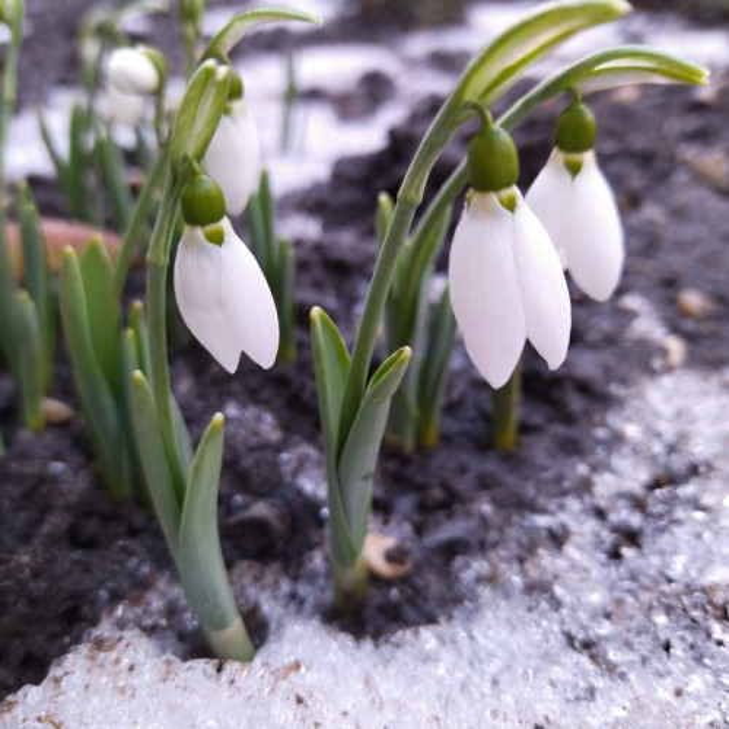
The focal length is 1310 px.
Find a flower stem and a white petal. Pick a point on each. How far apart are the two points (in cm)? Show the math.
Flower stem: pixel (162, 333), depth ≈ 16.7 cm
White petal: pixel (487, 287), depth ≈ 14.9 cm
Offset across the image ≈ 4.0 cm
Depth offset = 16.7 - 14.9 = 1.8 cm
Distance = √(offset across the image² + depth offset²) = √(4.0² + 1.8²) = 4.4 cm
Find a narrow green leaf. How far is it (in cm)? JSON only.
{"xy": [331, 411], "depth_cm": 18.1}
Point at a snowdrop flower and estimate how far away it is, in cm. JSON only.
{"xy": [505, 269], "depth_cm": 14.8}
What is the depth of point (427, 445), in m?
0.240
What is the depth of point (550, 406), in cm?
25.4
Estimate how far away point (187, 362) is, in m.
0.262
